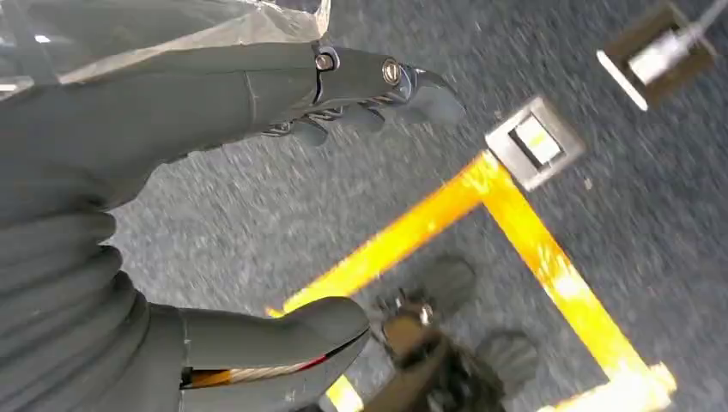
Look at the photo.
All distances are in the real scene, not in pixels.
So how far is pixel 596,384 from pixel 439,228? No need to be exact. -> 388 millimeters
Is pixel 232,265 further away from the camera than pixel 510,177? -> Yes
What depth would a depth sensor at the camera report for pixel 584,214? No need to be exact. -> 614 millimeters
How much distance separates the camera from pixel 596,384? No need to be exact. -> 644 millimeters
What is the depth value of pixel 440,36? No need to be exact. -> 628 millimeters
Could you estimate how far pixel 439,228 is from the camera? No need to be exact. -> 672 millimeters
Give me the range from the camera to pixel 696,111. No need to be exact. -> 568 millimeters
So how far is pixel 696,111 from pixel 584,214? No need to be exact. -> 224 millimeters
